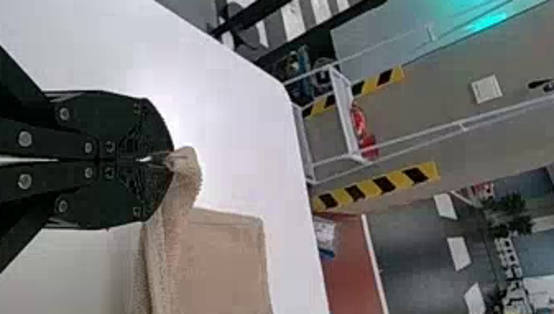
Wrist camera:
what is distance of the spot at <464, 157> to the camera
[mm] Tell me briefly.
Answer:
The estimated depth of the spot at <464, 157> from the camera is 1828 mm.
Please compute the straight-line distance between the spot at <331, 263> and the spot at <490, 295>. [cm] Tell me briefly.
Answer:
The 3D distance between the spot at <331, 263> and the spot at <490, 295> comes to 761.4 cm.
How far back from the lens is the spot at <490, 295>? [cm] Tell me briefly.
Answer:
The camera is separated from the spot at <490, 295> by 790.7 cm.
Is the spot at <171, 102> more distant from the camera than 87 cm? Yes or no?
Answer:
no
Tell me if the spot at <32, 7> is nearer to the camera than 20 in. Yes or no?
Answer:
yes
